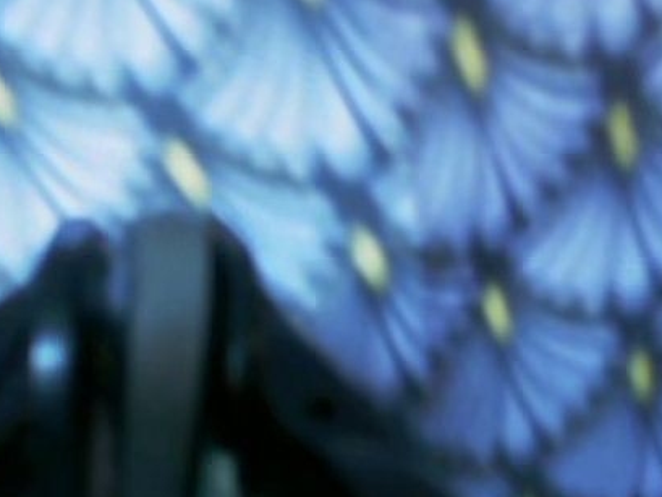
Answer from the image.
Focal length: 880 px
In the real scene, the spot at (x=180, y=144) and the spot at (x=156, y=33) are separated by 1.3 cm, point to point.
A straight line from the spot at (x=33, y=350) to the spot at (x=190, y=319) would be 1.7 cm long.
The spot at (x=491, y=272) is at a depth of 12.7 cm.
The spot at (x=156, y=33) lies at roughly 10.3 cm from the camera.
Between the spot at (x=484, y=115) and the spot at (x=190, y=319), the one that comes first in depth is the spot at (x=190, y=319).
